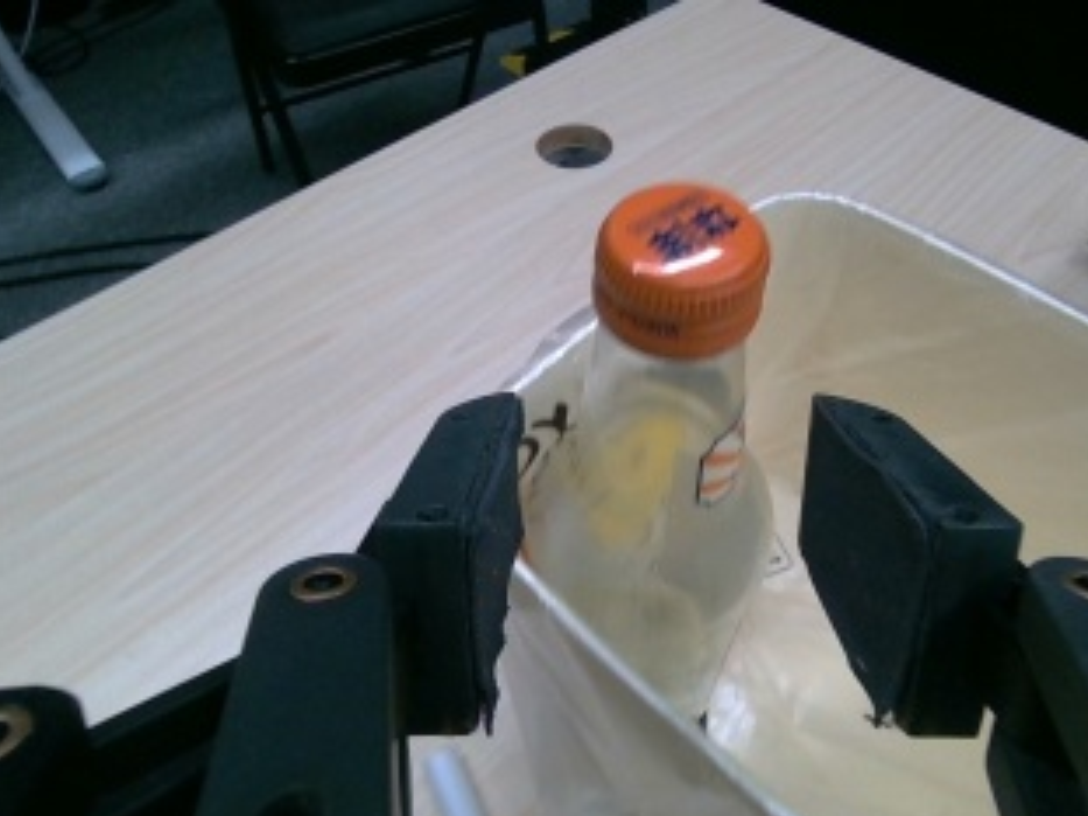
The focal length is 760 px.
Which object has the greater depth, the orange cap at (680, 239) or the bottle at (645, 495)?
=> the bottle
Grasp planning: width of the orange cap at (680, 239)? Use cm. Don't use digits.
=> three centimetres
How distant is the orange cap at (680, 239) from the bottle at (645, 495)? Use cm. Don't use digits.
=> five centimetres
